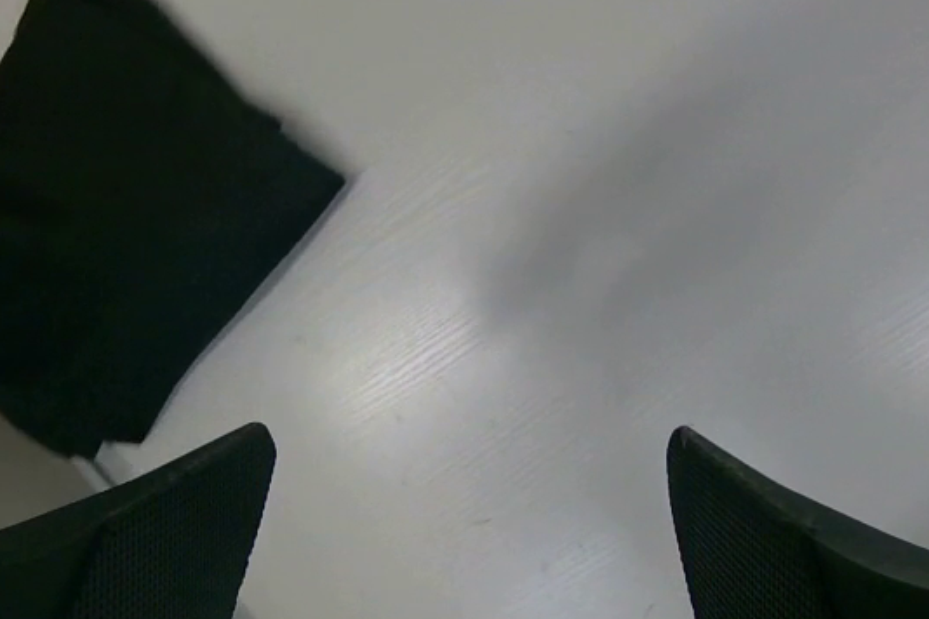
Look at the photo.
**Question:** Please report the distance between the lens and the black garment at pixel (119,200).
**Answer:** 15.5 in

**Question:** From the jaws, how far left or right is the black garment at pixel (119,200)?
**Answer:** 8.4 in to the left

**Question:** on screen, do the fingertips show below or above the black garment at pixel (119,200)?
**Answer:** below

